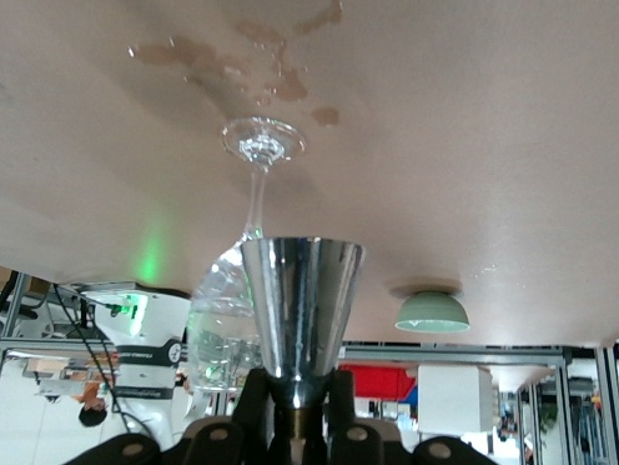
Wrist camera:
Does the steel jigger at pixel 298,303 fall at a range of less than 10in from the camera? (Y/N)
Y
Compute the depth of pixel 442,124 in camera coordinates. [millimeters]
It's roughly 355mm from the lens.
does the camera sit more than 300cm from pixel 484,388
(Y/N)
N
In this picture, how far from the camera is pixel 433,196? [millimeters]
About 477mm from the camera.
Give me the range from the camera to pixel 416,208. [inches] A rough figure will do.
Its depth is about 20in.
